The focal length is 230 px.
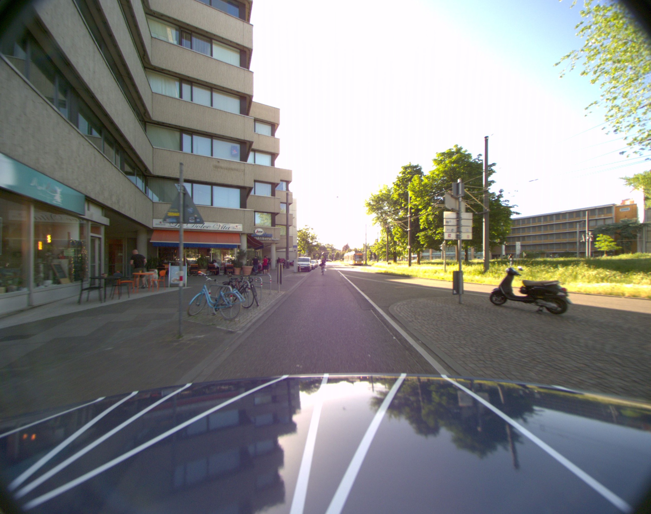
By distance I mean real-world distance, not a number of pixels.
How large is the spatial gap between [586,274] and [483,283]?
558 centimetres

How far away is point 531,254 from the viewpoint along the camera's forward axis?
69.7 metres

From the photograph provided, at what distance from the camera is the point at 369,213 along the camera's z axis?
4227cm

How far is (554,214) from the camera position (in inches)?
2913

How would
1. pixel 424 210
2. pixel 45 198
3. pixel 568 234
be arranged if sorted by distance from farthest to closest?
pixel 568 234 > pixel 424 210 > pixel 45 198

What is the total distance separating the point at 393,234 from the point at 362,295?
25859mm

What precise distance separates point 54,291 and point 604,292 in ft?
63.6

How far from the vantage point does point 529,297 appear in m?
6.31

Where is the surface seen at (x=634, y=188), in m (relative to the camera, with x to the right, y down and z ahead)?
(58.76, -13.55, 43.66)

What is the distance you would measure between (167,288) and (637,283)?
902 inches

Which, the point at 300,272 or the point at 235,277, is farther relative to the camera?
the point at 300,272

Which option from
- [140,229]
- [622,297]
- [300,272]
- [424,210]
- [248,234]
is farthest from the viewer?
[424,210]

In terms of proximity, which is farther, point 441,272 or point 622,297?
point 441,272

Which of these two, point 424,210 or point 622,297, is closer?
point 622,297

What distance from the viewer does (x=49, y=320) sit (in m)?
5.59

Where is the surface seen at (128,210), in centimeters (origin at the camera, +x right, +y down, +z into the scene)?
(-1024, -253, 1179)

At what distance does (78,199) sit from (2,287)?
3.32 metres

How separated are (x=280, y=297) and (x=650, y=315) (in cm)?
1184

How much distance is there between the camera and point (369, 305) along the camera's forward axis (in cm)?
836

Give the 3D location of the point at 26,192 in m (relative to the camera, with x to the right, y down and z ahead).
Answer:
(-7.11, -1.59, 5.42)

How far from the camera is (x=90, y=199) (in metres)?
8.24

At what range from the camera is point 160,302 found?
8180mm

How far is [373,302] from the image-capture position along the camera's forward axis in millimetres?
8972
